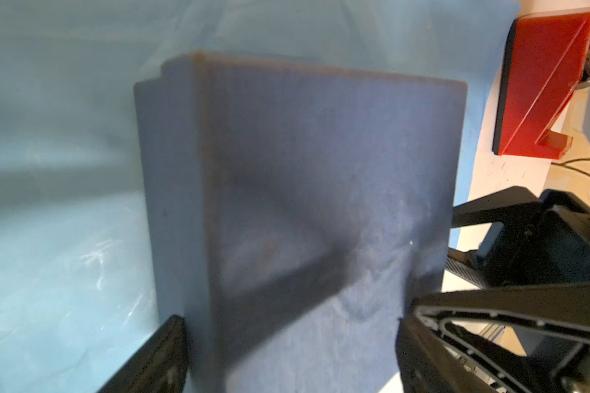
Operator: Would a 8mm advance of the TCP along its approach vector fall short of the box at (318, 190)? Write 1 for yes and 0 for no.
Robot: 1
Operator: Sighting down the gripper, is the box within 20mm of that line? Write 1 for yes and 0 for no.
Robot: 0
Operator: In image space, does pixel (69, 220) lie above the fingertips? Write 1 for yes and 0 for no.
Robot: 1
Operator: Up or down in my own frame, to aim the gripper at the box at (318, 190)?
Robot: up
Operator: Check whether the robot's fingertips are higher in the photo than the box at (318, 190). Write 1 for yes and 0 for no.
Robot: 0
